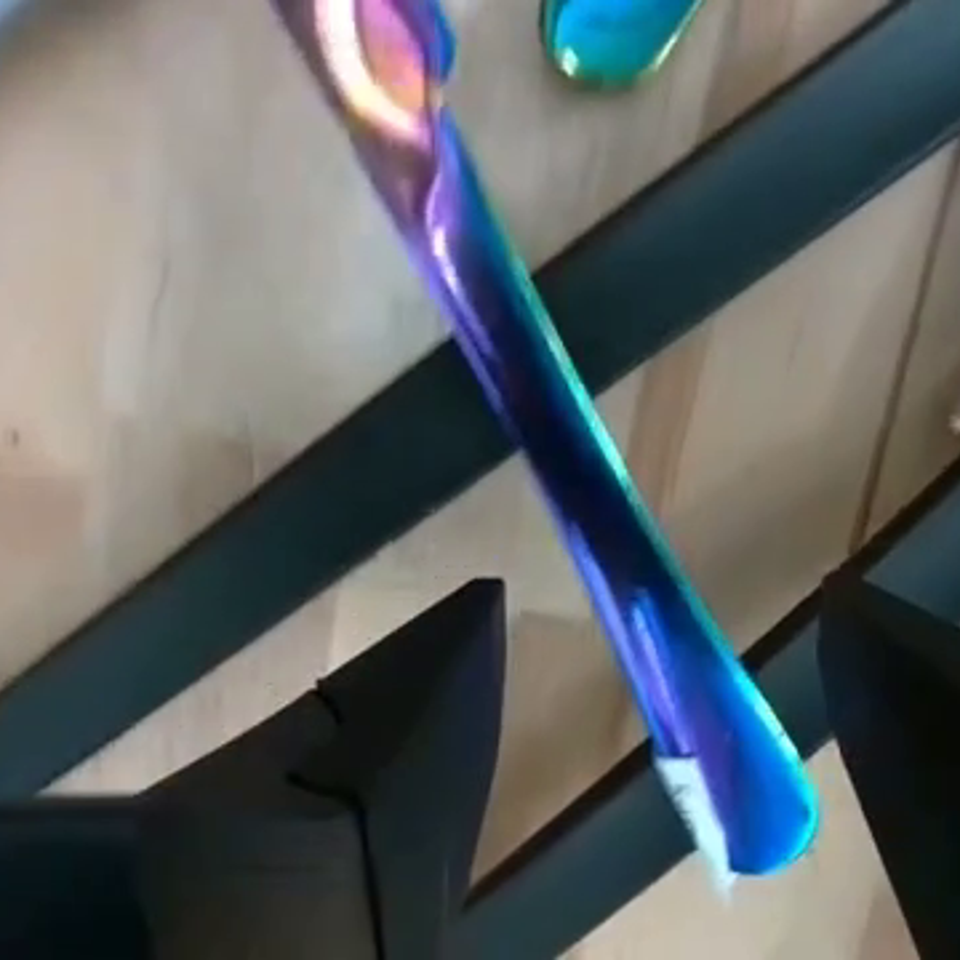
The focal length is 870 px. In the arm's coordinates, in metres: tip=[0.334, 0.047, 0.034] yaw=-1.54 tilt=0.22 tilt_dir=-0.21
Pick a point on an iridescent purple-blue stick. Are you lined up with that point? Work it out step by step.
Iridescent purple-blue stick: pixel (550, 468)
Spot straight below the gripper: (656, 572)
Offset right in the picture ~ -0.016 m
Offset up in the picture ~ 0.017 m
Picture right, in the arm's axes = (cos(yaw), sin(yaw)) = (cos(-1.54), sin(-1.54)) = (0.031, -1.000)
Picture up, in the arm's axes = (-sin(yaw), cos(yaw)) = (1.000, 0.031)
Move = offset right * picture right + offset up * picture up = -0.016 * (0.031, -1.000) + 0.017 * (1.000, 0.031) = (0.017, 0.017) m
Target = tip + move = (0.334, 0.047) + (0.017, 0.017) = (0.351, 0.064) m
Length of the move = sqrt(0.017**2 + 0.017**2) = 0.024 m
Lined up (within 0.02 m)? 0.024 >= 0.02, so no
